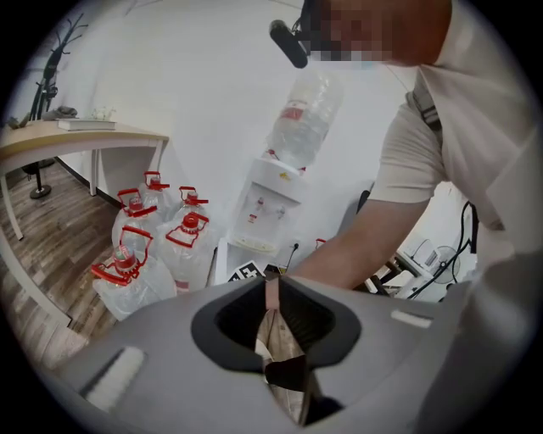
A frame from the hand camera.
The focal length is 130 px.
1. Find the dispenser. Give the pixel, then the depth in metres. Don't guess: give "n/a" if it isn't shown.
column 270, row 199, 0.572 m
